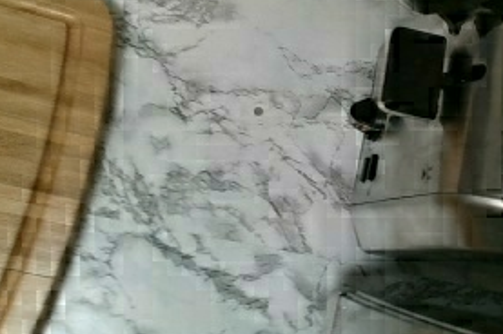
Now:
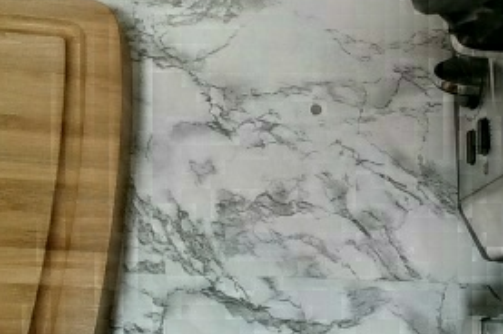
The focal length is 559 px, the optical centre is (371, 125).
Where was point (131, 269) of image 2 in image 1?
[93, 212]
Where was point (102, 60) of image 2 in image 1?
[95, 48]
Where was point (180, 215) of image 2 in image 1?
[137, 177]
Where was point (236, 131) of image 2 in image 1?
[192, 118]
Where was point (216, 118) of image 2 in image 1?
[178, 105]
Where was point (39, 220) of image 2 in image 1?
[29, 167]
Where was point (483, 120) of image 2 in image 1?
[375, 156]
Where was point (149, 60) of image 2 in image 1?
[131, 48]
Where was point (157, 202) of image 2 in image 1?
[120, 164]
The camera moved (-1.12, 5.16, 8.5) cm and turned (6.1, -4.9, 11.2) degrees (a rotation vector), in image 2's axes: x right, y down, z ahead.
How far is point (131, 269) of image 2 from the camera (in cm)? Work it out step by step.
Match in image 1: (93, 212)
Lens distortion: small
Corrected for the turn = (93, 212) rotated by (-6.1, 4.9, -11.2) degrees = (171, 317)
Disparity in y = 317 - 269 = 48 px
Pixels from centre = 317 - 125 = 192 px
Depth = (focal length * move down - pixels from centre * move ahead) / disparity = (559 * 5.16 - 192 * 8.5) / 48 = (2884.44 - 1632) / 48 = 1252.44 / 48 = 26.1 cm
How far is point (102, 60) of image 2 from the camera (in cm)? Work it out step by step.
Match in image 1: (95, 48)
Lens distortion: small
Corrected for the turn = (95, 48) rotated by (-6.1, 4.9, -11.2) degrees = (149, 157)
Disparity in y = 157 - 60 = 97 px
Pixels from centre = 157 - 125 = 32 px
Depth = (focal length * move down - pixels from centre * move ahead) / disparity = (559 * 5.16 - 32 * 8.5) / 97 = (2884.44 - 272) / 97 = 2612.44 / 97 = 26.9 cm
